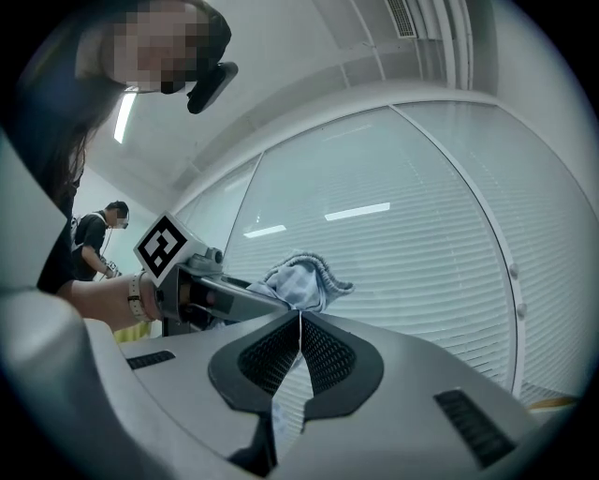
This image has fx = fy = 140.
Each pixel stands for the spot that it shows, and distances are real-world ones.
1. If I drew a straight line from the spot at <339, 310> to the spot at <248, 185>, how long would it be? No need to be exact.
roughly 0.88 metres
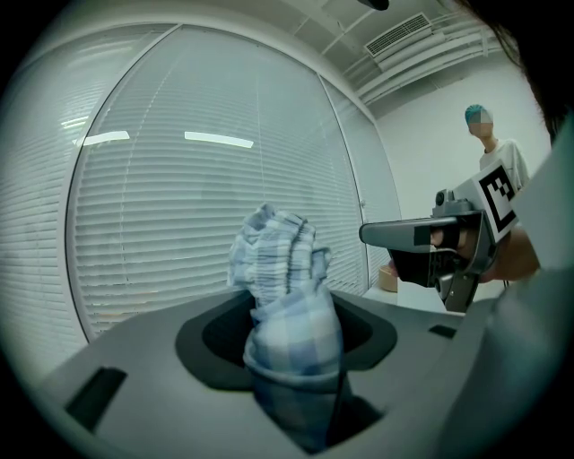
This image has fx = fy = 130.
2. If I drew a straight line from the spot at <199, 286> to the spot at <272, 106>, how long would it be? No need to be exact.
roughly 0.63 metres
